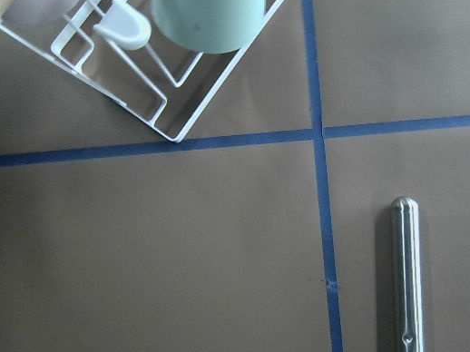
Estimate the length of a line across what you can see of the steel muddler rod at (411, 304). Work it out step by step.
Real size ≈ 2.2 cm
Endpoints: (394, 304), (422, 304)
Apparent size = 422 - 394 = 28 px
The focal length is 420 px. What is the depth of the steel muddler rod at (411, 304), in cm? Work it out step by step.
Distance = focal length * real size / apparent size = 420 * 2.2 / 28 = 33.0 cm
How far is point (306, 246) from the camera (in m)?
0.369
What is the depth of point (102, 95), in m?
0.363
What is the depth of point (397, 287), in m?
0.358
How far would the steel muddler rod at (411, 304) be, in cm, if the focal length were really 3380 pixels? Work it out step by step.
Distance = focal length * real size / apparent size = 3380 * 2.2 / 28 = 265.6 cm
